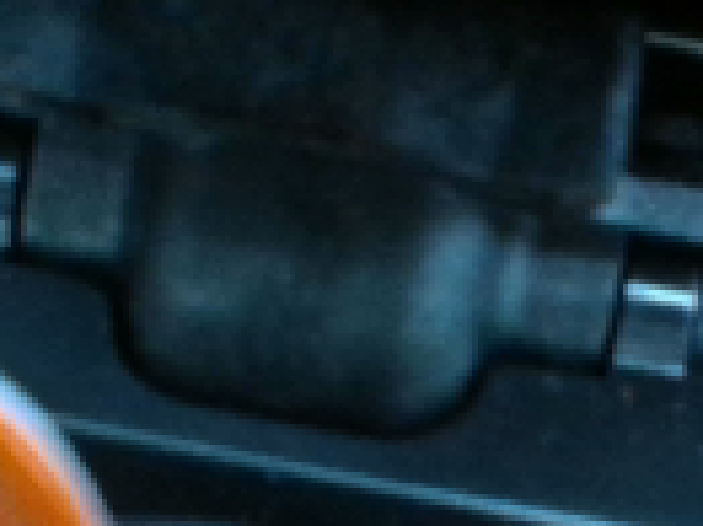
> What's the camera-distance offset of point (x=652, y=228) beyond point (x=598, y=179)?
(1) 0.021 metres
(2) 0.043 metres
1
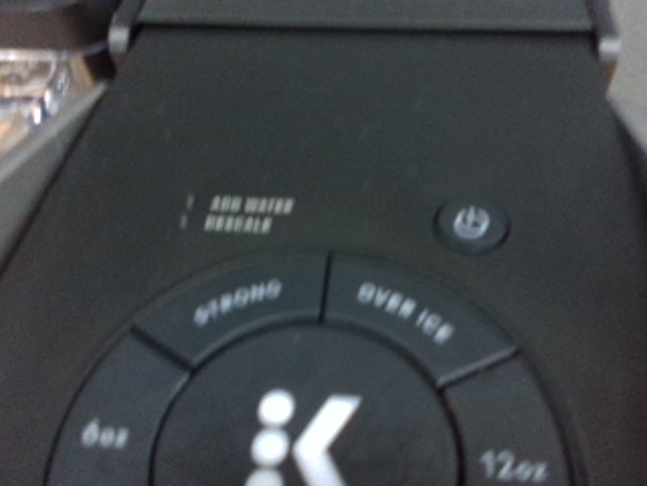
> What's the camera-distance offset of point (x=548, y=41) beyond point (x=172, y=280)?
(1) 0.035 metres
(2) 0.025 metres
1
